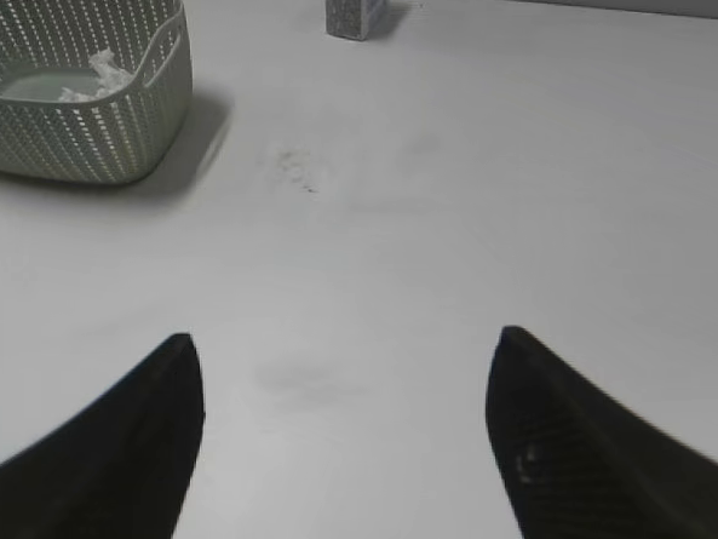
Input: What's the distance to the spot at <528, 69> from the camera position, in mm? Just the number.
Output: 535
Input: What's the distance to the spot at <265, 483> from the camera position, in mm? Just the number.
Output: 320
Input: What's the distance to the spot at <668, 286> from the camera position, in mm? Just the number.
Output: 393
